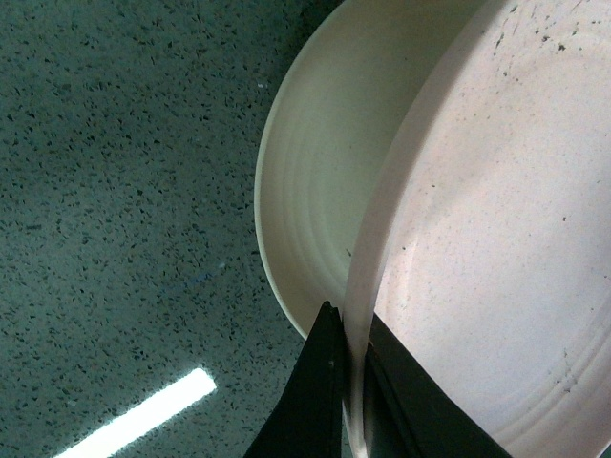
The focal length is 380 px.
[request] Depth comparison between pixel 591,41 and pixel 115,63: which is farther?
[reply] Pixel 115,63
[request] Depth comparison between pixel 109,296 and pixel 489,424: which is farther?
[reply] Pixel 109,296
[request] I need the actual distance from pixel 489,424 to pixel 591,41, not the on-screen one.
[reply] About 14.9 cm
[request] Where along the depth axis is pixel 94,336, counting from the camera?
[reply] About 19.8 cm
[request] What distance is pixel 205,195 from the camera at?
[reply] About 19.4 cm
[request] Find the distance between pixel 136,221 and the camera.
[reply] About 19.0 cm
[request] Length of the straight line joining pixel 115,63 and pixel 109,296?
[reply] About 11.3 cm
